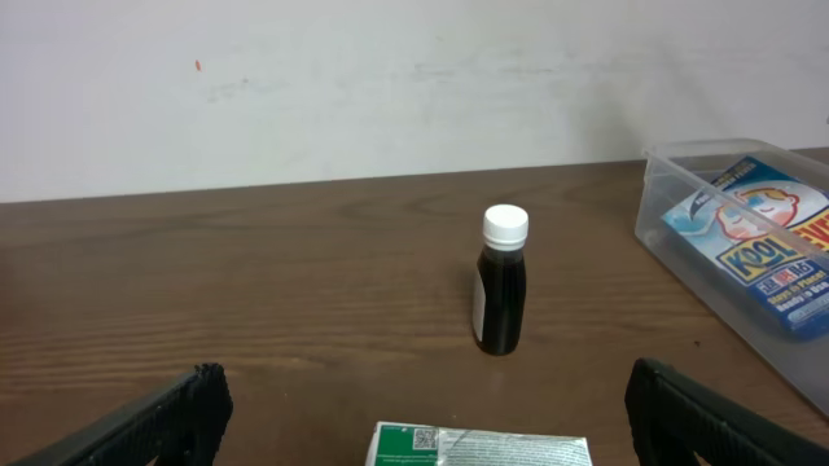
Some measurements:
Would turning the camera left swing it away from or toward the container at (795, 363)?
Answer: away from
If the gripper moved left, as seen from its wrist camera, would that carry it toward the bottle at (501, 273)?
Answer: no
